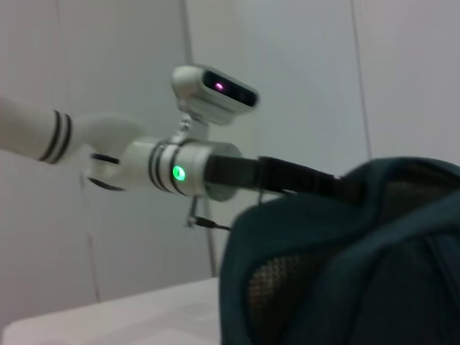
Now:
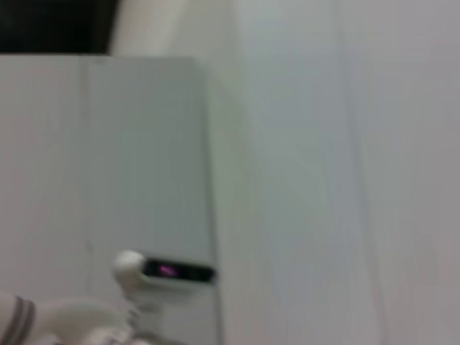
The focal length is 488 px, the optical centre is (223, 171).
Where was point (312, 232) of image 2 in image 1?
[298, 74]
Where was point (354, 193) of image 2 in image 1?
[343, 29]
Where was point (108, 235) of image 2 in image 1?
[89, 94]
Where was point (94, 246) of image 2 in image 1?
[76, 104]
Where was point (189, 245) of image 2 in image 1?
[169, 104]
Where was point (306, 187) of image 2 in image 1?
[294, 30]
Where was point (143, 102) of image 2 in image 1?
out of view
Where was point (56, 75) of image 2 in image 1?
out of view
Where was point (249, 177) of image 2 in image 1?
[232, 28]
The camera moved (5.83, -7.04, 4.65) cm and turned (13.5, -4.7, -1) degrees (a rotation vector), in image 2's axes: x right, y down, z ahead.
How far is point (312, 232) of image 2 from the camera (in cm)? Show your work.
In image 1: (298, 74)
Lens distortion: small
Corrected for the turn = (298, 74) rotated by (-13.5, 4.7, 1) degrees = (339, 191)
Disparity in y = 191 - 232 = -41 px
Pixels from centre = 191 - 171 = 20 px
Depth = (focal length * move down - pixels from centre * move ahead) / disparity = (488 * (-7.04) - 20 * 4.65) / (-41) = (-3435.52 - 93) / (-41) = -3528.52 / (-41) = 86.1 cm
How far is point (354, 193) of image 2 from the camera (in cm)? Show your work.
In image 1: (343, 29)
Lens distortion: small
Corrected for the turn = (343, 29) rotated by (-13.5, 4.7, 1) degrees = (382, 148)
Disparity in y = 148 - 193 = -45 px
Pixels from centre = 148 - 171 = -23 px
Depth = (focal length * move down - pixels from centre * move ahead) / disparity = (488 * (-7.04) - (-23) * 4.65) / (-45) = (-3435.52 - (-106.95)) / (-45) = -3328.57 / (-45) = 74.0 cm
